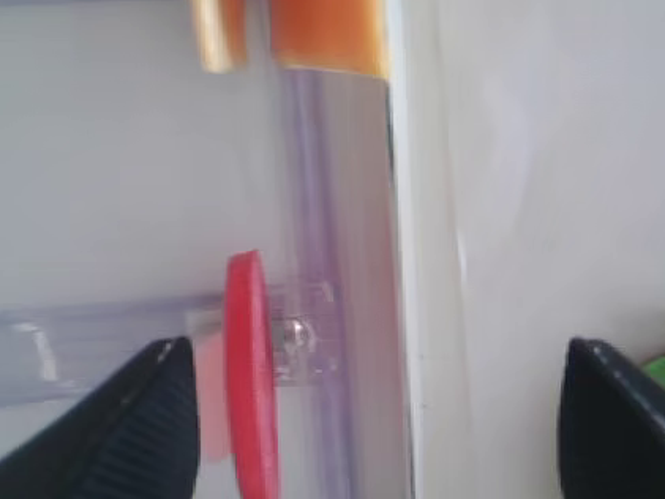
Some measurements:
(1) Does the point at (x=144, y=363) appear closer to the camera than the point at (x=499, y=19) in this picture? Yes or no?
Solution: Yes
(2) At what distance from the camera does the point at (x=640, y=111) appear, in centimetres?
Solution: 27.1 cm
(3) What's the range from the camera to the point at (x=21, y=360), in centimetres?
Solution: 28.7 cm
